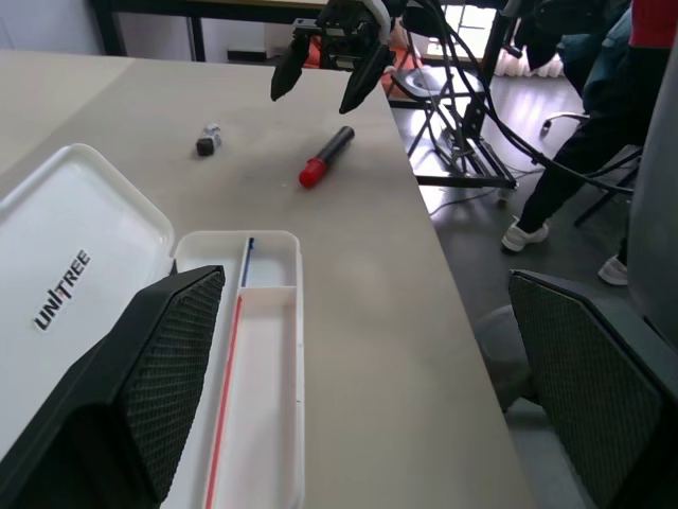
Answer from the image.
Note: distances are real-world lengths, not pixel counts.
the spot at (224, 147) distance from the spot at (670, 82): 0.37 m
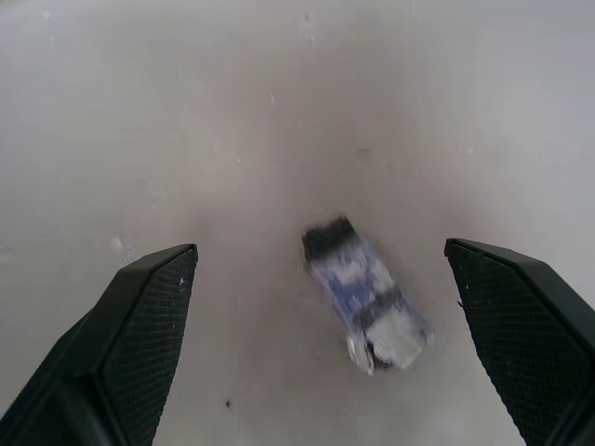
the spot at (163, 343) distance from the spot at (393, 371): 0.06 m
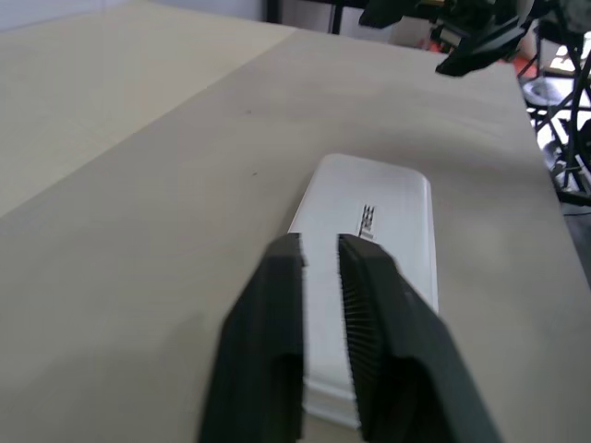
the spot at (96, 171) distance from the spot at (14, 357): 0.16 m
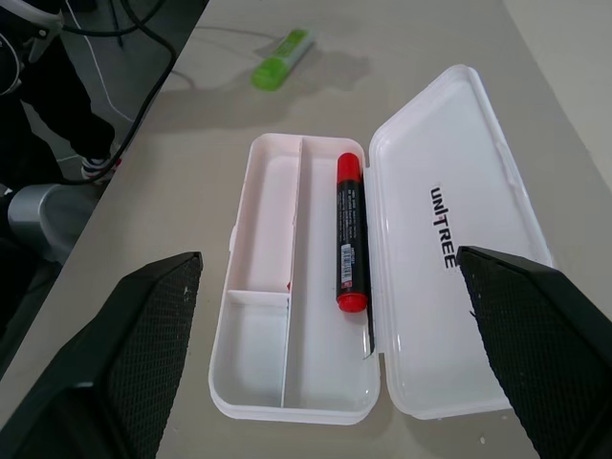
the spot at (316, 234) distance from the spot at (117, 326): 0.20 m
